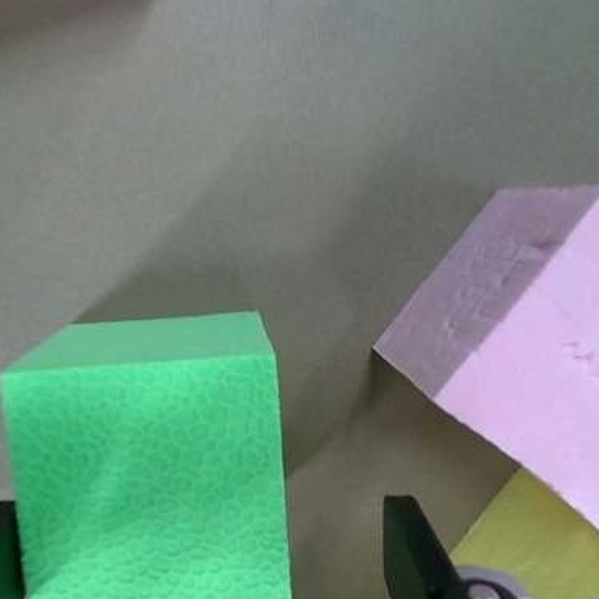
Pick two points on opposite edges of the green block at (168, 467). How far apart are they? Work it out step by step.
True span ≈ 5.7 cm
Endpoints: (15, 480), (281, 458)
Apparent span = √((281 - 15)² + (480 - 458)²) = 267 px
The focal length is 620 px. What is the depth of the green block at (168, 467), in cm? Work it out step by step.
Distance from the camera = focal length · true span / apparent span = 620 · 5.7 / 267 = 13.2 cm
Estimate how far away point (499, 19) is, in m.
0.184
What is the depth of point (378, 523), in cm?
20.3
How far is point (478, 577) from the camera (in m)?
0.129
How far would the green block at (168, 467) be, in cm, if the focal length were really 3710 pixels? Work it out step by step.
Distance from the camera = focal length · true span / apparent span = 3710 · 5.7 / 267 = 79.2 cm
